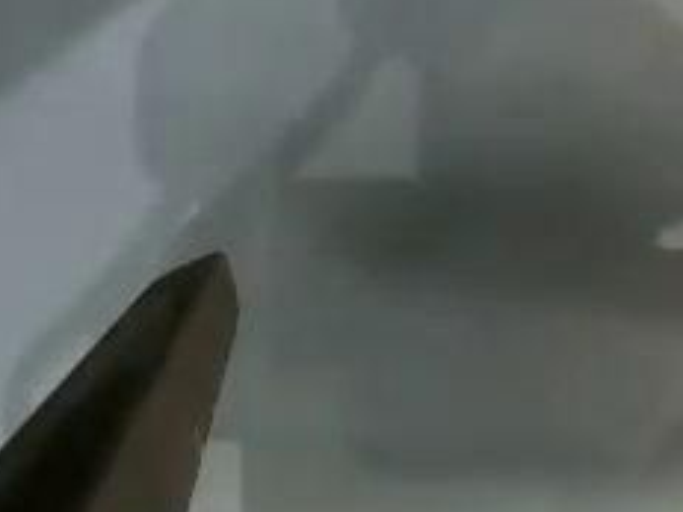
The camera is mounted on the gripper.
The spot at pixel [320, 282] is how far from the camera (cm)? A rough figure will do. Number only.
16
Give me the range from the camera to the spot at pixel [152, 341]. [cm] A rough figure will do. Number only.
12
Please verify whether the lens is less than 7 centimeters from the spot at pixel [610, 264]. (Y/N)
N
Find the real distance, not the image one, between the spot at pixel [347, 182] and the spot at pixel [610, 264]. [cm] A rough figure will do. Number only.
4
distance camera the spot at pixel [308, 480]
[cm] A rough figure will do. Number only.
16
